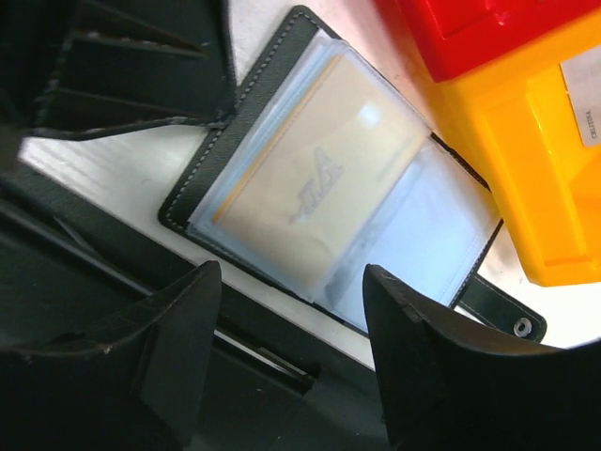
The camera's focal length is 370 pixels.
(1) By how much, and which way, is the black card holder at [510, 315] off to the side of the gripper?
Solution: Just about 11 cm right.
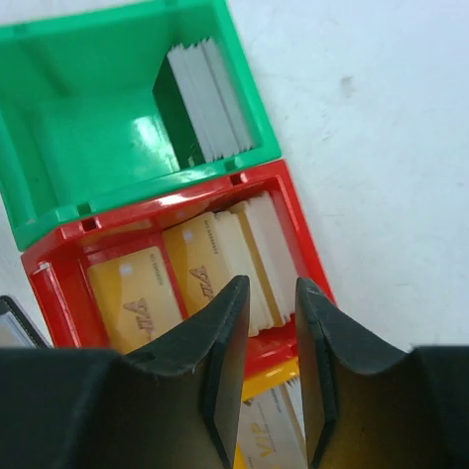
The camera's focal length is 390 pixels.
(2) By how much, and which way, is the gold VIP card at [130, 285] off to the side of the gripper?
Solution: Just about 11 cm left.
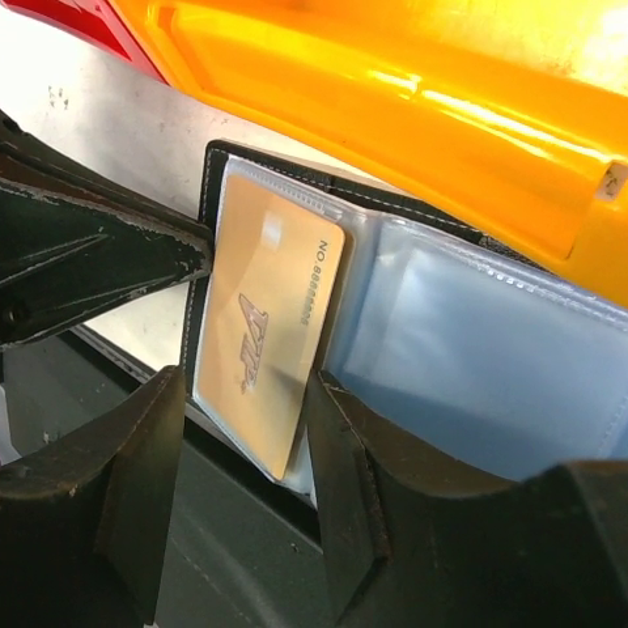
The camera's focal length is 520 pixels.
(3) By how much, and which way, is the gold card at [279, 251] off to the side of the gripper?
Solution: Just about 1 cm right.
